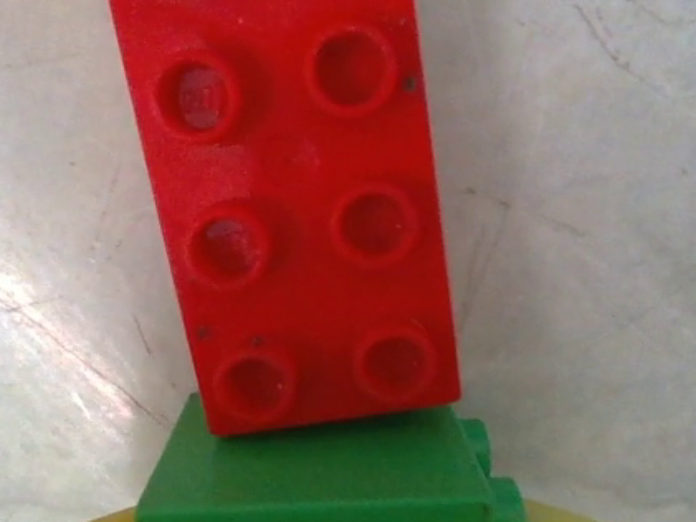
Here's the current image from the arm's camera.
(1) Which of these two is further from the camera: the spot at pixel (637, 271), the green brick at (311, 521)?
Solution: the spot at pixel (637, 271)
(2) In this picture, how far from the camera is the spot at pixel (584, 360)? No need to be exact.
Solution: 97 millimeters
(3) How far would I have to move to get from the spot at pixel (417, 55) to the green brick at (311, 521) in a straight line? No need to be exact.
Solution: 50 millimeters
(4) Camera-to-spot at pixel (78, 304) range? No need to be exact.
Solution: 94 millimeters
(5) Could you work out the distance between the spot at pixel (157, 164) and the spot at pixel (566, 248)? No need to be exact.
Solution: 57 millimeters
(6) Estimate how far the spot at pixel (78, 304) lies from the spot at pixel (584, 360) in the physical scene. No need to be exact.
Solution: 75 millimeters
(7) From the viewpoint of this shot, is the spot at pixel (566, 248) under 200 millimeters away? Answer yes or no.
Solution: yes
